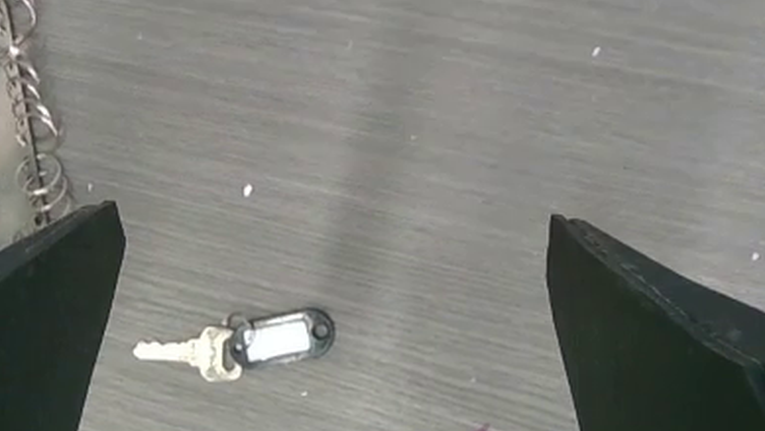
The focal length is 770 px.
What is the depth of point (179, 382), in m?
0.359
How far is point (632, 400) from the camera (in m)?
0.108
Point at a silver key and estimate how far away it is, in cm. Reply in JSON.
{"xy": [203, 353], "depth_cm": 35.8}
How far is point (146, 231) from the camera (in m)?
0.372
